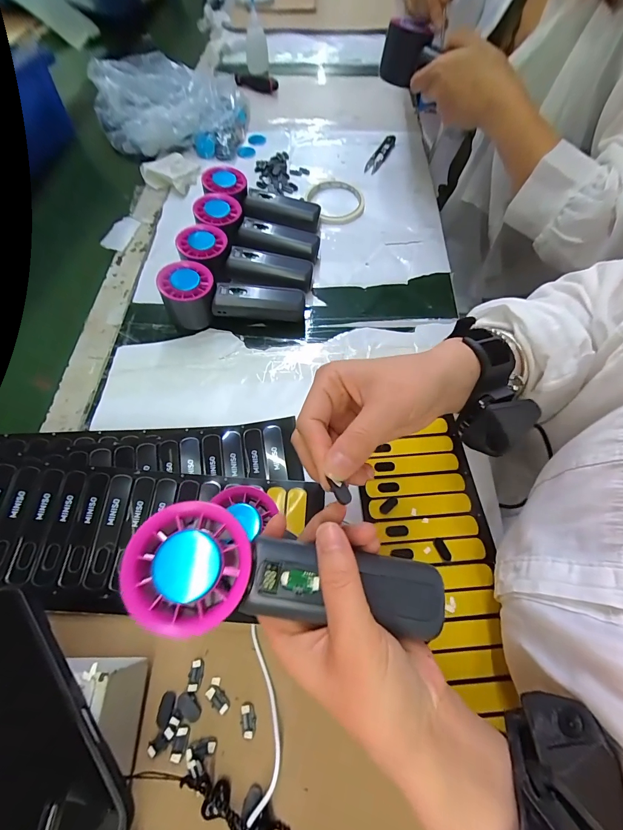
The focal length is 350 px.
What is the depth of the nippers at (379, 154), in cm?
56.9
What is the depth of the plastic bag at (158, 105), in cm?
55.6
